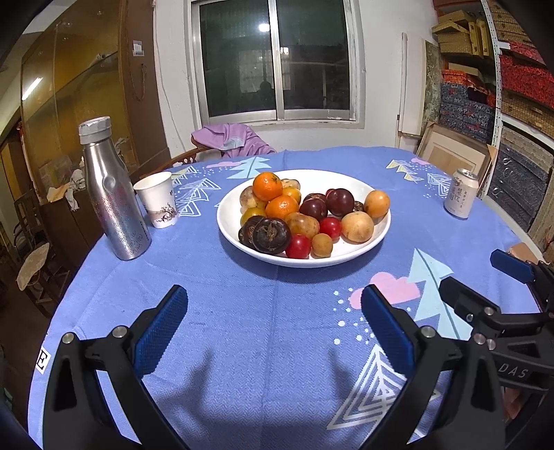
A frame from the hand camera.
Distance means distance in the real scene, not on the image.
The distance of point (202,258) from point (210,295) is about 6.7 centimeters.
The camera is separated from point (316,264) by 20.8 centimeters.
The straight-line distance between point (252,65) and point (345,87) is 67.2 centimeters.
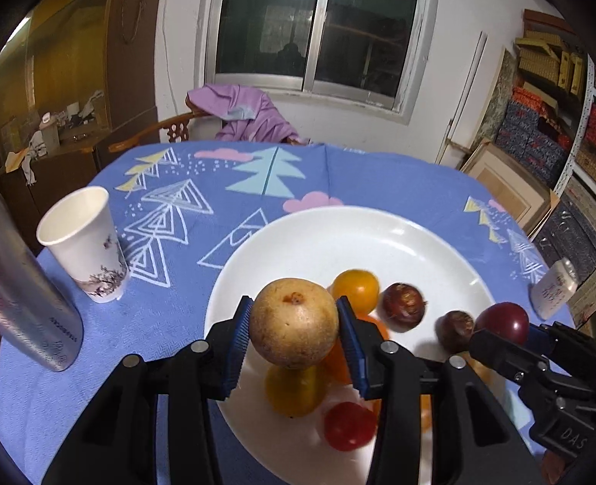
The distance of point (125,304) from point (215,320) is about 10.0 centimeters.
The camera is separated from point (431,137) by 114.8 centimeters.
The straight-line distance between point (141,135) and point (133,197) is 60.3 centimeters.
